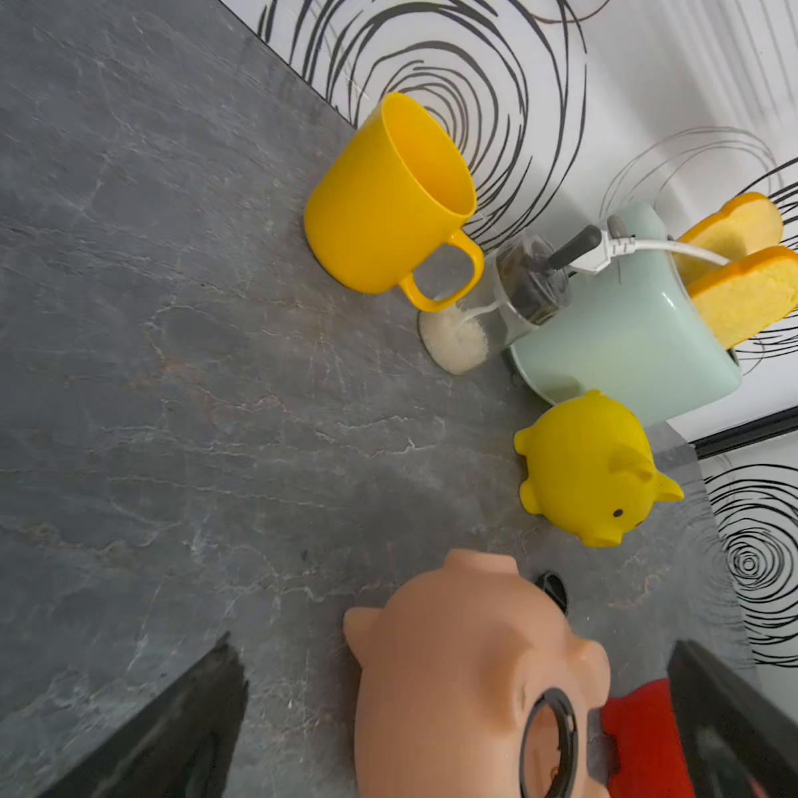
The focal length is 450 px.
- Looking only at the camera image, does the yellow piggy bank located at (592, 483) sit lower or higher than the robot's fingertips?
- Higher.
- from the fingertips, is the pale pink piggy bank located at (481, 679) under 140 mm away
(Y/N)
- Y.
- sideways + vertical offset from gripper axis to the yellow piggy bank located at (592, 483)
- 106 mm right and 117 mm down.
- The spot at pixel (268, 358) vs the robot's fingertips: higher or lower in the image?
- Higher.
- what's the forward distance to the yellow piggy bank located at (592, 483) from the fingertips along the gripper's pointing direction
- 216 mm.
